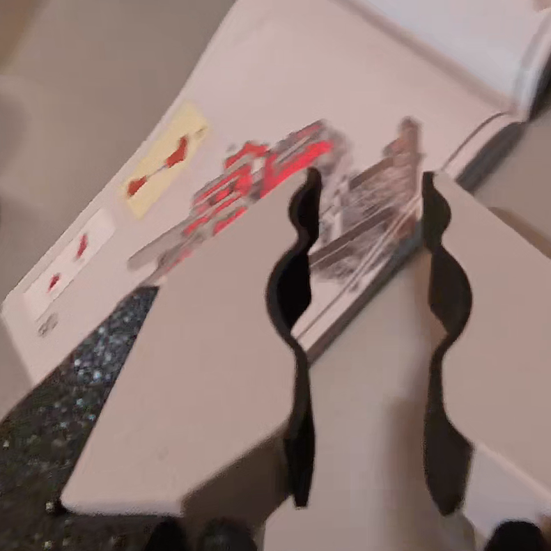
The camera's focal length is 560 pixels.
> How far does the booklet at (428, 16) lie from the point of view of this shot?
178 millimeters.
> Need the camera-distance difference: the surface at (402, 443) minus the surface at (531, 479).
100 millimeters.
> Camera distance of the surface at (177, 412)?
79 millimeters.
